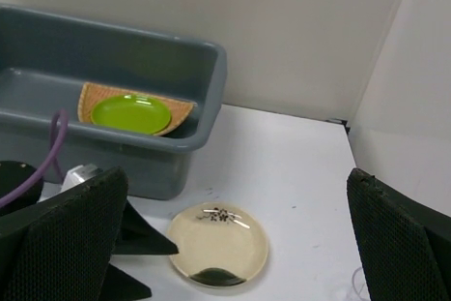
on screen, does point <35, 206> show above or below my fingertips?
below
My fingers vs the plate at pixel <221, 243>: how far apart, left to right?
3.9 cm to the left
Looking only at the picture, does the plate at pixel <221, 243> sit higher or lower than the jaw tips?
lower
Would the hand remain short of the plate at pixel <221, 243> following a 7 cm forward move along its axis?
yes
